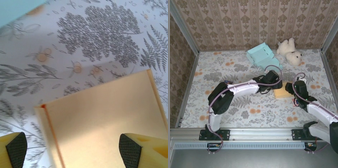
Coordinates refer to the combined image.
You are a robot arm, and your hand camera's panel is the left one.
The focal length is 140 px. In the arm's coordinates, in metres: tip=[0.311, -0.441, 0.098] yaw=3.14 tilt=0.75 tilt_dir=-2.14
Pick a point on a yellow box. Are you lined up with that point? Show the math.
Yellow box: pixel (103, 115)
Where the gripper would land if it went straight down: (60, 131)
Error right in the picture ≈ 0.046 m
Error up in the picture ≈ 0.013 m
Picture right, in the arm's axes = (cos(yaw), sin(yaw)) = (cos(3.14), sin(3.14)) = (-1.000, 0.002)
Picture up, in the arm's axes = (-sin(yaw), cos(yaw)) = (-0.002, -1.000)
Move = error right * picture right + error up * picture up = 0.046 * (-1.000, 0.002) + 0.013 * (-0.002, -1.000) = (-0.046, -0.013) m
Target = tip + move = (0.311, -0.441) + (-0.046, -0.013) = (0.265, -0.454) m
Distance to move = sqrt((-0.046)^2 + (-0.013)^2) = 0.048 m
Lined up (within 0.02 m)? 0.048 >= 0.02, so no
